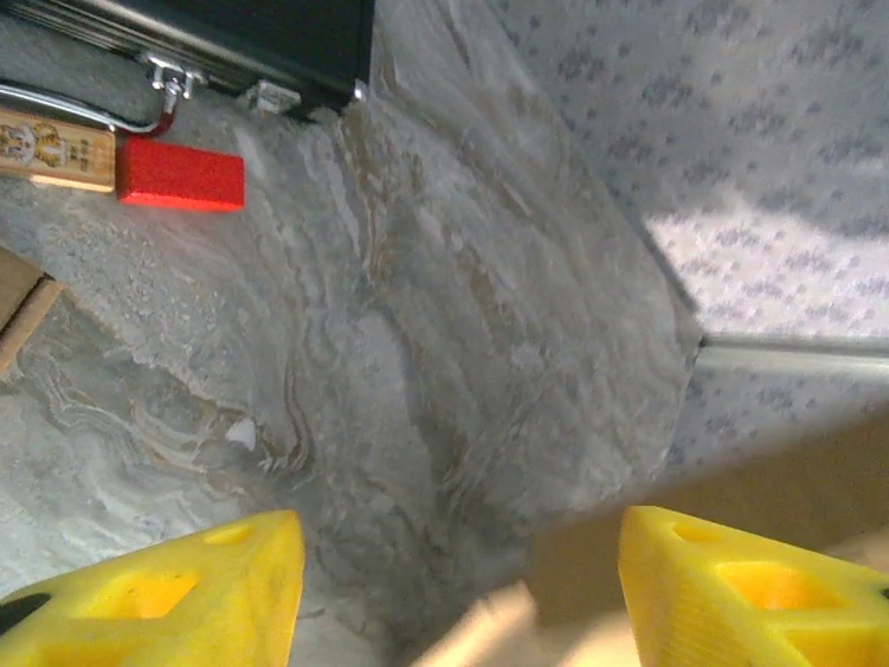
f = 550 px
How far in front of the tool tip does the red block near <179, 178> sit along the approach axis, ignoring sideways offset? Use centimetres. 22.8 centimetres
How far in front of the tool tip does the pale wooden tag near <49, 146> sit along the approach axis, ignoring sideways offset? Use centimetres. 20.6 centimetres
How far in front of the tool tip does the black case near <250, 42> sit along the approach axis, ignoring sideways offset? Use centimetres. 24.7 centimetres
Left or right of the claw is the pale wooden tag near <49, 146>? left
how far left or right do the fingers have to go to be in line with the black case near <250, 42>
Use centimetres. left 10.8 centimetres
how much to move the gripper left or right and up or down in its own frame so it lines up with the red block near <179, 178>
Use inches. left 5.9 inches, up 0.9 inches
